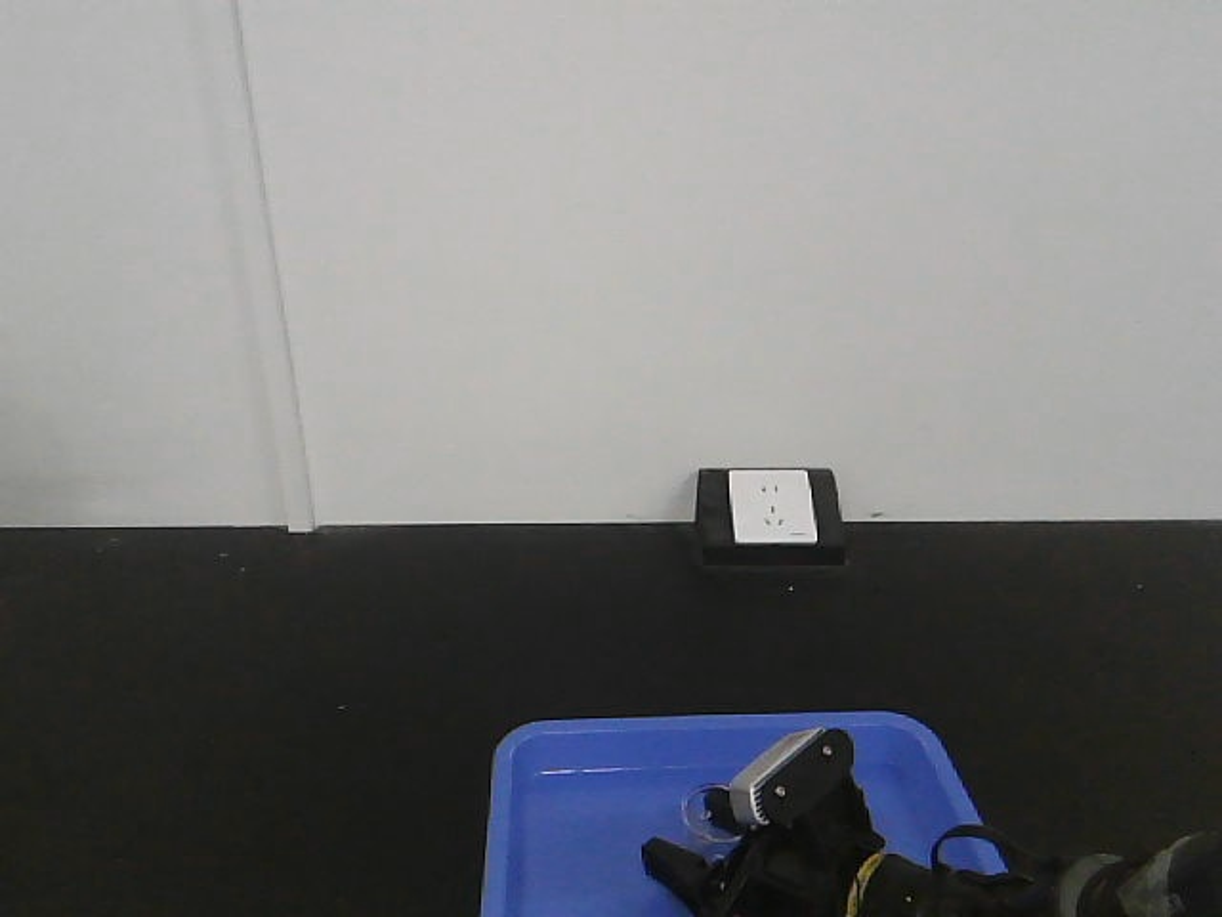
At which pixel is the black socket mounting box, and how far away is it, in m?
(747, 518), 0.970 m
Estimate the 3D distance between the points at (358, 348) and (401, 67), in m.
0.274
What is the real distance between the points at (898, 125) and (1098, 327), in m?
0.304
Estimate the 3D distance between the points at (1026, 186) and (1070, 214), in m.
0.054
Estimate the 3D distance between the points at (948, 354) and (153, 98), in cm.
81.1
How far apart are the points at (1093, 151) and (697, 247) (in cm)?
38.5
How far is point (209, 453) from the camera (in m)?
1.017
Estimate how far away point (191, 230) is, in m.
0.916
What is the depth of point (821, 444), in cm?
101.2
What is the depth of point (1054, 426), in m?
1.021
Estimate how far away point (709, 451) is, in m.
1.019
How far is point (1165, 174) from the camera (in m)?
0.898
